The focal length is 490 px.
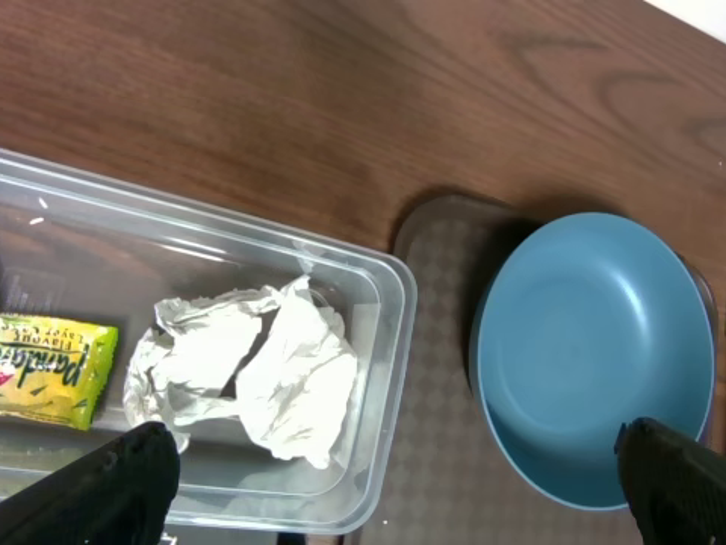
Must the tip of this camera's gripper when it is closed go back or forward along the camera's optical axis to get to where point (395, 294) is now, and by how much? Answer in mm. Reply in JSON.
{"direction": "forward", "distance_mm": 151}

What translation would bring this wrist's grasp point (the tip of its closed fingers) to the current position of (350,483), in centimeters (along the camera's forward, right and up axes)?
(14.6, -1.1, -7.0)

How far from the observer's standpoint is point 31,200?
28.5 centimetres

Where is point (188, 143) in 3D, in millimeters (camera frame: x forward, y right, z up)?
(320, -111, 82)

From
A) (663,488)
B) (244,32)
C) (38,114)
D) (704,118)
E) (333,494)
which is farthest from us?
(704,118)

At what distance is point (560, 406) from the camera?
0.37 metres

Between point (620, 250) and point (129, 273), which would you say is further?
point (620, 250)

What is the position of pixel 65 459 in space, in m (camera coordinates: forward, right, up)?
(0.275, -0.161, -0.101)

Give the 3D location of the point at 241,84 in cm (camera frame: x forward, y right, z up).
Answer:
(33.3, -8.1, 12.6)

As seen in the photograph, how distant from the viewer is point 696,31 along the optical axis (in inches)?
17.89

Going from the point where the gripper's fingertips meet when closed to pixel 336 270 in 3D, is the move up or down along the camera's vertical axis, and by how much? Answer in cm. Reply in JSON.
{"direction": "up", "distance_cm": 3.5}

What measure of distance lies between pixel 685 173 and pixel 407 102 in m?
0.28

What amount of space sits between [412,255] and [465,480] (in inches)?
6.47

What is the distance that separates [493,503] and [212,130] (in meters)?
0.32

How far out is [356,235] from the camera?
34.3 centimetres

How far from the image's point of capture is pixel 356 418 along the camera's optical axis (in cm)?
26.2

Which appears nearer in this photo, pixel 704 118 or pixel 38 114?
pixel 38 114

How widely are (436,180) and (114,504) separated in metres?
0.32

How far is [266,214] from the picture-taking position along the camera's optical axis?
0.33 m

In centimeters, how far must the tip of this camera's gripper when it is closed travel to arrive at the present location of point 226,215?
15.8

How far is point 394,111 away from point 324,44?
67mm

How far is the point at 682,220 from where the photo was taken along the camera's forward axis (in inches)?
16.78

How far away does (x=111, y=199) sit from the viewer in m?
0.22

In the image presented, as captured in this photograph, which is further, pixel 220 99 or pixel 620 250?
pixel 620 250

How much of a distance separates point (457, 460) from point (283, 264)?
18.4 centimetres

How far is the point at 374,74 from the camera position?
1.178ft

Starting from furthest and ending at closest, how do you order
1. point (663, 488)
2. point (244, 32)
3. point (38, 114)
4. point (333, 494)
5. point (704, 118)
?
point (704, 118) → point (244, 32) → point (38, 114) → point (333, 494) → point (663, 488)
